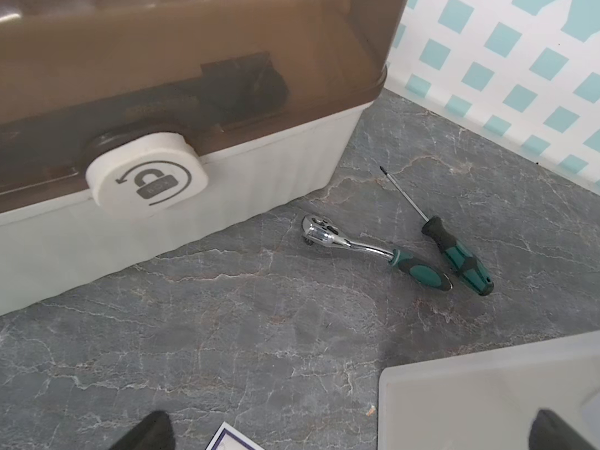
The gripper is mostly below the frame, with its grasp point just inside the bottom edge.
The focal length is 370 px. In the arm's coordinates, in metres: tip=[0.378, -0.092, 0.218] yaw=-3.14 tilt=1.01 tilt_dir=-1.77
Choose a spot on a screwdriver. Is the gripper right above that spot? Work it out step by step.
Screwdriver: at (459, 255)
Spot straight below the gripper: (261, 441)
Gap right in the picture ≈ 0.171 m
Gap up in the picture ≈ 0.147 m
Picture right, in the arm's axes = (cos(yaw), sin(yaw)) = (cos(-3.14), sin(-3.14)) = (-1.000, -0.002)
Picture up, in the arm's axes = (-sin(yaw), cos(yaw)) = (0.002, -1.000)
Move = gap right × picture right + gap up × picture up = 0.171 × (-1.000, -0.002) + 0.147 × (0.002, -1.000) = (-0.171, -0.147) m
Goal = tip + move = (0.378, -0.092) + (-0.171, -0.147) = (0.207, -0.239) m
Distance to move = √((-0.171)² + (-0.147)²) = 0.225 m
Lined up (within 0.02 m)? 0.225 ≥ 0.02, so no
